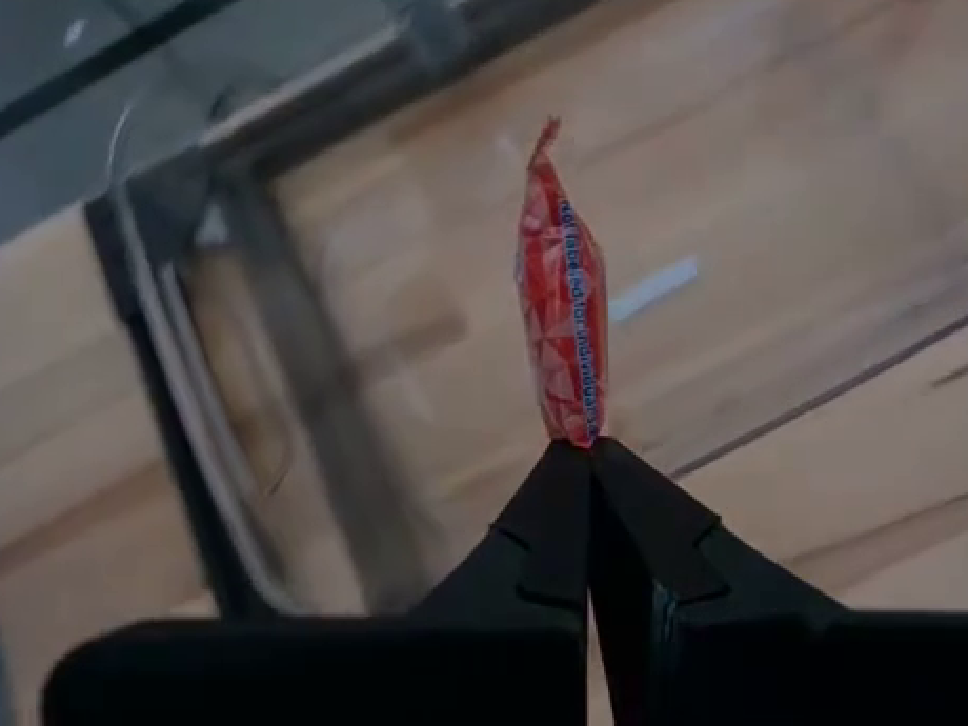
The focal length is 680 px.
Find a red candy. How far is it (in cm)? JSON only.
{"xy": [558, 287], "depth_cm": 10.3}
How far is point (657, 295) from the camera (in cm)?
26.4
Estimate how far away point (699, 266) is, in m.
0.263
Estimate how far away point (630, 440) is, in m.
0.256
